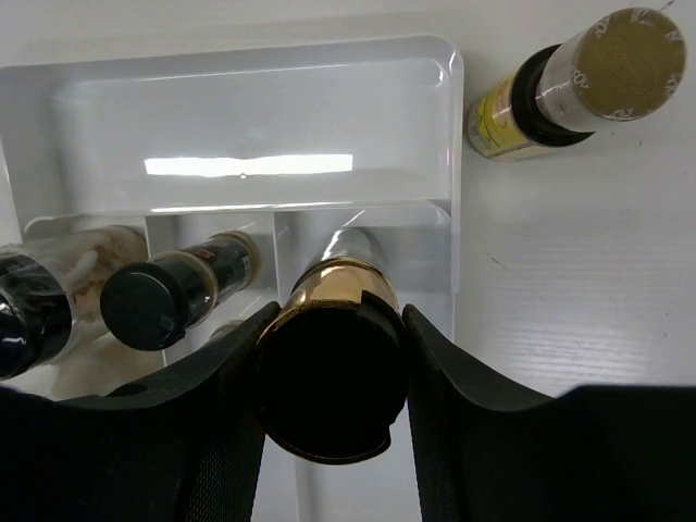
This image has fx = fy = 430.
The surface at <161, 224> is 1.6 cm above the table.
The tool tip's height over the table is 13.3 cm.
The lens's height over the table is 27.3 cm.
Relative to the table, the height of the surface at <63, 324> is 9.4 cm.
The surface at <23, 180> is 3.2 cm above the table.
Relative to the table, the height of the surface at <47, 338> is 10.2 cm.
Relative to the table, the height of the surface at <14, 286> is 10.7 cm.
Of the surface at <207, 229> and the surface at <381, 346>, the surface at <207, 229> is lower.
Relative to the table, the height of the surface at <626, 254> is 0.0 cm.
